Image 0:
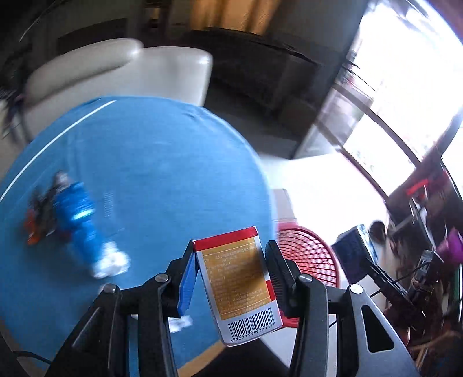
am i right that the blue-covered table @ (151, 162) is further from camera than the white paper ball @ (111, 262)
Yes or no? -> Yes.
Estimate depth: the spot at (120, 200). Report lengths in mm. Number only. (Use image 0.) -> 303
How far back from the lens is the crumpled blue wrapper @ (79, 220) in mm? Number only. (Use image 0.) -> 184
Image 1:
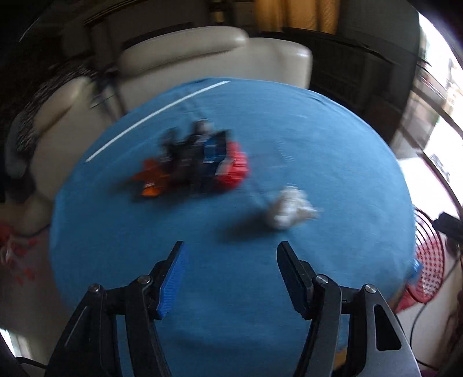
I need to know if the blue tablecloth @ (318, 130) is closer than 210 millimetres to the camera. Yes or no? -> No.
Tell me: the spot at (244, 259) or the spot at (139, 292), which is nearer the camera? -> spot at (139, 292)
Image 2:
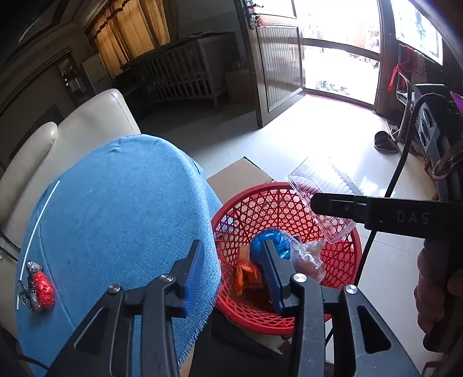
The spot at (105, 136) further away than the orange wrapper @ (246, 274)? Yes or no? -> Yes.
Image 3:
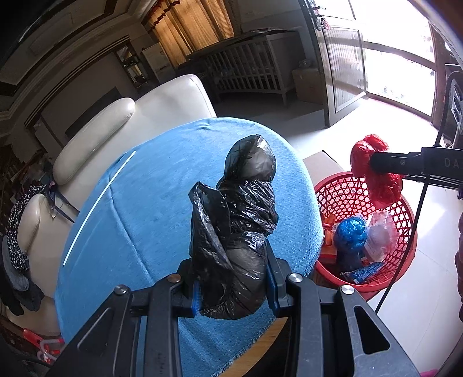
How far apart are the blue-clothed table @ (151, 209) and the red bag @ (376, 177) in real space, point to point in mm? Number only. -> 422
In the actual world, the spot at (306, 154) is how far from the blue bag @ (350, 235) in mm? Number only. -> 1071
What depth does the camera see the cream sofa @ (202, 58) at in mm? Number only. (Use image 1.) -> 549
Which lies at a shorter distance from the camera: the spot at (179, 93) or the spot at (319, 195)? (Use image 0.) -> spot at (179, 93)
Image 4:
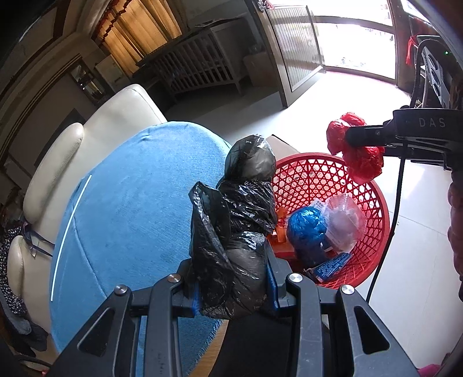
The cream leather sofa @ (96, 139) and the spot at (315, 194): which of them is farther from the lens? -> cream leather sofa @ (96, 139)
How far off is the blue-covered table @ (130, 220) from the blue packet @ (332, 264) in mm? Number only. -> 381
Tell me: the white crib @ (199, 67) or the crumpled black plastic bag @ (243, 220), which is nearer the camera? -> crumpled black plastic bag
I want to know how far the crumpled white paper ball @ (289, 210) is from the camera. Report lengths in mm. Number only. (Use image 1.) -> 200
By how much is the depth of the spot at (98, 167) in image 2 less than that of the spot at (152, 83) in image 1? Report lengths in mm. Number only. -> 143
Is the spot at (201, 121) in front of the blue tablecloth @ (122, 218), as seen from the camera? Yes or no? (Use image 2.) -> No.
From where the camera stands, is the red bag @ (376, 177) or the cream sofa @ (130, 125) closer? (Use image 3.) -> red bag
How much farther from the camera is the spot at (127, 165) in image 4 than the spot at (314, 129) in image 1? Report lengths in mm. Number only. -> 91
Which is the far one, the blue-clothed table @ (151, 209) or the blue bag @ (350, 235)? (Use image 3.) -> blue-clothed table
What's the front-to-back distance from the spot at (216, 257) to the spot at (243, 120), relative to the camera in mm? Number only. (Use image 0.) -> 1773
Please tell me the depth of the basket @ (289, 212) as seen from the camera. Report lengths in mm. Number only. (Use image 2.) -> 338
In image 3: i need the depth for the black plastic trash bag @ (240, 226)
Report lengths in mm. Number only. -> 100
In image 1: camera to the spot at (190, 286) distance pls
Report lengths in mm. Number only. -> 192
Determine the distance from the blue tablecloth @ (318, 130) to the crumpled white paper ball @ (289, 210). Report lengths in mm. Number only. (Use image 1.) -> 279
